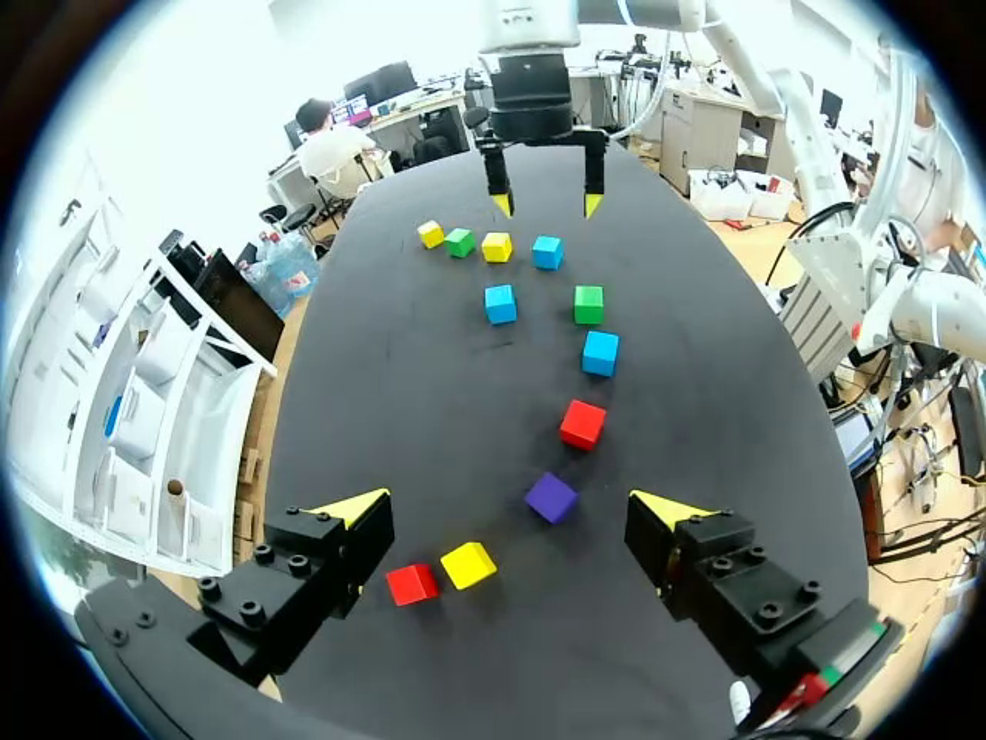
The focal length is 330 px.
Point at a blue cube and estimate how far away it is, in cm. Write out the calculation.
Pixel: (601, 347)
Edge pixels: (596, 373), (603, 333)
Span in the image = √((603 − 596)² + (373 − 333)²) = 41 px
Physical span ≈ 3.9 cm
Depth = focal length × physical span / span in the image = 330 × 3.9 / 41 = 31.4 cm
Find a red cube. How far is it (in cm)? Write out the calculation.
Pixel: (583, 420)
Edge pixels: (574, 446), (589, 404)
Span in the image = √((589 − 574)² + (446 − 404)²) = 45 px
Physical span ≈ 3.8 cm
Depth = focal length × physical span / span in the image = 330 × 3.8 / 45 = 27.9 cm
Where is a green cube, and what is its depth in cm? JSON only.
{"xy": [587, 293], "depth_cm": 33.3}
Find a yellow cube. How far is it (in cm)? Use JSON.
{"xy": [467, 563], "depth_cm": 21.9}
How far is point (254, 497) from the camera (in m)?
1.129
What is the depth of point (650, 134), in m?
2.153
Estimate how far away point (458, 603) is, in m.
0.226
